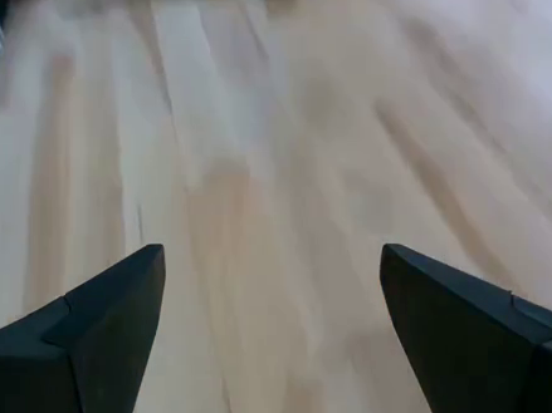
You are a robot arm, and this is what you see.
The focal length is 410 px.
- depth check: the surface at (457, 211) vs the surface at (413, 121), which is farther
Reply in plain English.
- The surface at (413, 121) is the farther one.
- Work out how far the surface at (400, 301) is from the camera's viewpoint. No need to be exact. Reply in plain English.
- 10 centimeters or so.
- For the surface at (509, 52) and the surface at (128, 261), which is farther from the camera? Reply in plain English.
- The surface at (509, 52) sits farther back.
